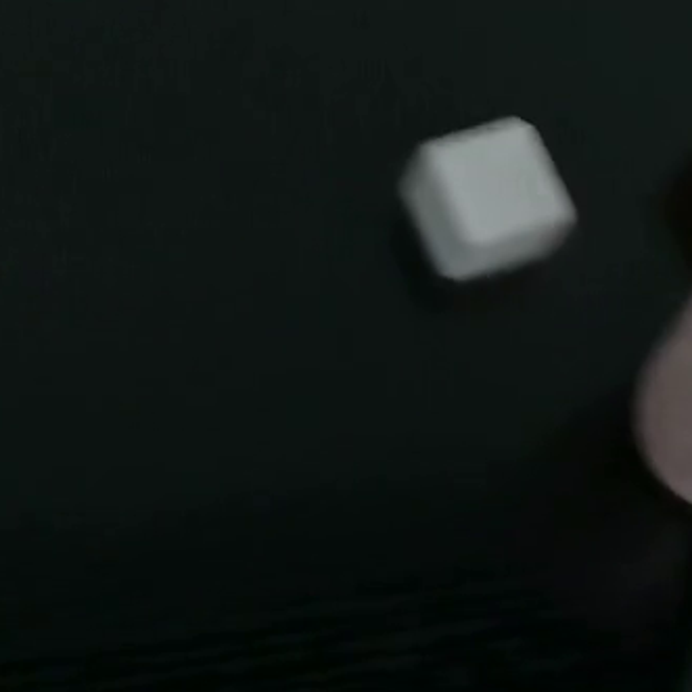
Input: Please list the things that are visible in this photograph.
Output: White cube, dark surface, pinkish rounded shape
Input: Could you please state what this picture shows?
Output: The picture shows a small white cube resting on a dark surface, with a pinkish rounded shape partly visible at the right edge.
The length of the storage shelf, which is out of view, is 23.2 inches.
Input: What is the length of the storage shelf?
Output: 23.2 inches
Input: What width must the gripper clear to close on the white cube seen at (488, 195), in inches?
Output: 1.9 inches
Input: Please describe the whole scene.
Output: A plain white cube with slightly rounded edges sits on a nearly black surface in dim lighting. A blurry, pinkish rounded shape enters the view from the right edge. The rest of the surface appears empty, with faint streaks along the bottom.
